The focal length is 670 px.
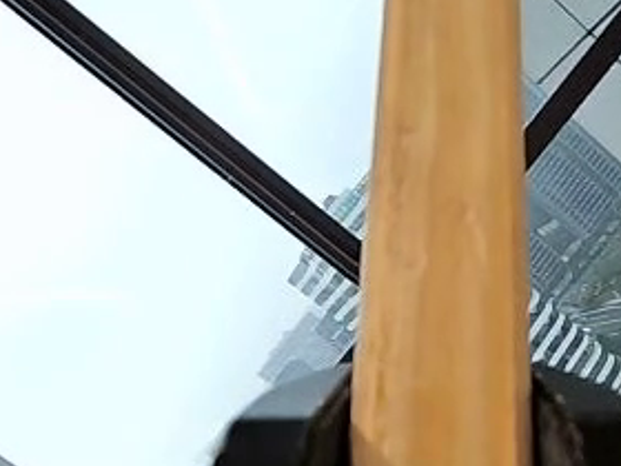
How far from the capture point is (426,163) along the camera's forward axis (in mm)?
97

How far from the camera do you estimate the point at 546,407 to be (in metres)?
0.07

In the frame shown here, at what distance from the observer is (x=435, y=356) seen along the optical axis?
0.261ft

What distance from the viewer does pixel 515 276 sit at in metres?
0.09

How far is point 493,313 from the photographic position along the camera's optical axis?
0.265 feet

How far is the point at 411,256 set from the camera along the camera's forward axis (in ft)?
0.29

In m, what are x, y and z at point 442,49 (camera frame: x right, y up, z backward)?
(0.021, 0.028, -0.108)

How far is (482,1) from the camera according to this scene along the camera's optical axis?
112 mm

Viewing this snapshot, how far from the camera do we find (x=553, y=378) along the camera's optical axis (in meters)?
0.08

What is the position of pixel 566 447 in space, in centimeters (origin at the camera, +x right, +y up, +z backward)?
(2.7, -2.2, -6.5)

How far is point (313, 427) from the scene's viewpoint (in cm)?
7.2

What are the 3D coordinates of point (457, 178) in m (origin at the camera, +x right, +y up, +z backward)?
(0.020, 0.008, -0.094)
